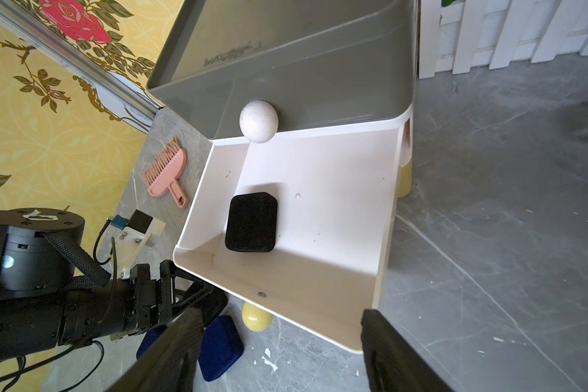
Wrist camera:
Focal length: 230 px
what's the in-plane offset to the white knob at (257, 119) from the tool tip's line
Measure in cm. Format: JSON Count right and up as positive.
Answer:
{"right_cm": -1.4, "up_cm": 6.0}
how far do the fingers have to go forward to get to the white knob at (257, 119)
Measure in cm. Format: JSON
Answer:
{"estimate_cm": 10.0}
